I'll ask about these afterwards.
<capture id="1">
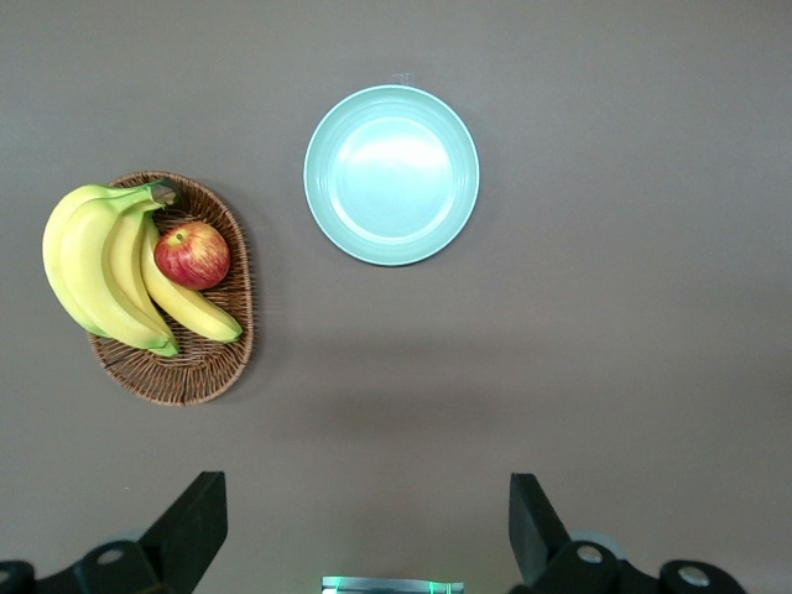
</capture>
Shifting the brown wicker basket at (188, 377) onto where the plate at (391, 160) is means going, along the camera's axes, 10.0in to the right, 10.2in up and 1.6in back.
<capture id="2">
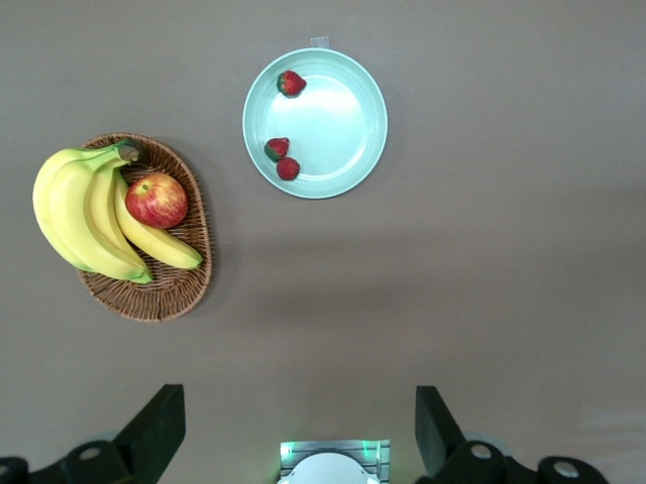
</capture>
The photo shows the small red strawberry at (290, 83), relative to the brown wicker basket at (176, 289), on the right.
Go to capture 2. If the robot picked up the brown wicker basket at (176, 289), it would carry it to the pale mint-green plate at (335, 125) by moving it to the right in the frame.
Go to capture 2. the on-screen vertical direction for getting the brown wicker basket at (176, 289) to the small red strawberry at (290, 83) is up
